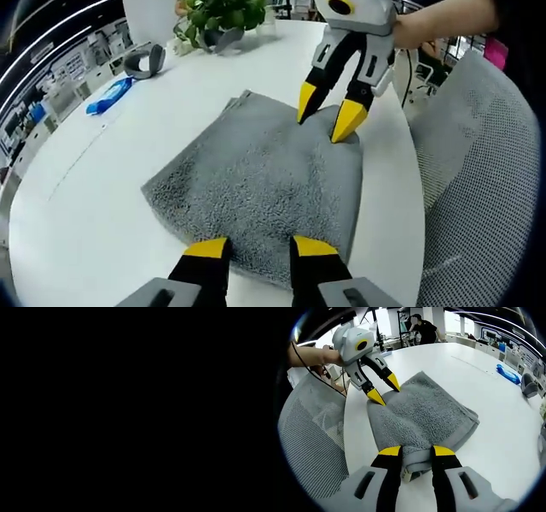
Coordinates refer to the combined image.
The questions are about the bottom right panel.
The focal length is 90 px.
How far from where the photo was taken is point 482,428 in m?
0.14

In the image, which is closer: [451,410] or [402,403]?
[451,410]

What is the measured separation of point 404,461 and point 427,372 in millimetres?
287

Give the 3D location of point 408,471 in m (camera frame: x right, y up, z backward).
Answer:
(-0.007, -0.083, -0.093)

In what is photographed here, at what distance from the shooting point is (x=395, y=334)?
3.31m

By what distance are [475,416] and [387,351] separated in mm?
681

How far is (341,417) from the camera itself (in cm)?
20.9

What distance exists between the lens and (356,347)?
11.0cm

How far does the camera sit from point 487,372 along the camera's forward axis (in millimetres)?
301

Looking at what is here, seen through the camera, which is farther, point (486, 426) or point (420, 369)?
point (420, 369)

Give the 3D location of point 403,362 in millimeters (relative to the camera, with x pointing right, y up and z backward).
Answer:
(-53, 216, -407)

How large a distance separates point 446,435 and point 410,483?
0.10 m

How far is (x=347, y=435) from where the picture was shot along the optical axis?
16.6cm

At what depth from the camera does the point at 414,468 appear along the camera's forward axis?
0.09 metres

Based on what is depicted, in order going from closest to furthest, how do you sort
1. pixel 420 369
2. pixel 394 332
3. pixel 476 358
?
1. pixel 420 369
2. pixel 476 358
3. pixel 394 332

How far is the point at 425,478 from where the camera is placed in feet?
0.34

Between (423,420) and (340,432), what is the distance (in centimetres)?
22.3
